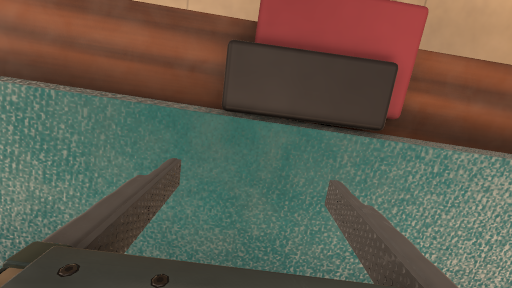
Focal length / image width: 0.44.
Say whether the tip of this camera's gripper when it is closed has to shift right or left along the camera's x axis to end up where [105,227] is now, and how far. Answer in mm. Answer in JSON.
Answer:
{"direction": "left", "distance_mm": 62}

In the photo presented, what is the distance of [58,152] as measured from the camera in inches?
11.40

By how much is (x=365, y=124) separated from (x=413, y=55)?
11.3cm

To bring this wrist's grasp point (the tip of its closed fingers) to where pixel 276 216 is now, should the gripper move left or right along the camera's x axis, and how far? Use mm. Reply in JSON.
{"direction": "right", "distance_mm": 28}

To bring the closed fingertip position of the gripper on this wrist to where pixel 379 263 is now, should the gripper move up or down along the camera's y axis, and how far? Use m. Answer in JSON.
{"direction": "down", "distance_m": 0.028}

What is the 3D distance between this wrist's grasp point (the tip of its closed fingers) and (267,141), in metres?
0.093

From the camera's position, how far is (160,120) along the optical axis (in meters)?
0.283

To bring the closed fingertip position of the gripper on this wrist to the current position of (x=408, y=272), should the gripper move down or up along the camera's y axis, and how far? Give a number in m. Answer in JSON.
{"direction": "down", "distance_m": 0.021}

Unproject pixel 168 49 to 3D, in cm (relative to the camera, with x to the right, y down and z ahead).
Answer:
(-12.5, -13.5, 33.7)

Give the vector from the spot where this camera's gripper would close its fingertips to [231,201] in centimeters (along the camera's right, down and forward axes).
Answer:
(-3.1, 4.1, 10.0)

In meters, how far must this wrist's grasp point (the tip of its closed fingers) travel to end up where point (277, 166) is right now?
0.095

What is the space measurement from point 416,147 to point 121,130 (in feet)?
1.193

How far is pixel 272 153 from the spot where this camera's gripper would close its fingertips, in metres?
0.093

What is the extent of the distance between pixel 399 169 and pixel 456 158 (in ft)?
0.236

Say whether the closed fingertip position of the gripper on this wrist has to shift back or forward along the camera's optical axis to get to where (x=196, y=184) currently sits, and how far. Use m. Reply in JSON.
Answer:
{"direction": "forward", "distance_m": 0.095}

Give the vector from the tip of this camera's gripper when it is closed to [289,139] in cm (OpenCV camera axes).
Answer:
(4.2, -3.9, 8.4)

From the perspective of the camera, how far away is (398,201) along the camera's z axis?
0.308 m

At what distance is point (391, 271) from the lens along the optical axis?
0.361ft

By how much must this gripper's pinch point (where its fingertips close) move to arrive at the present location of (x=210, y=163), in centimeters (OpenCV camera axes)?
(-5.6, -0.9, 8.9)

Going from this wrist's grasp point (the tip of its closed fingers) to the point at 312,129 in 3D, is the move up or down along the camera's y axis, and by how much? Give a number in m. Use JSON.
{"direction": "up", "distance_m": 0.051}
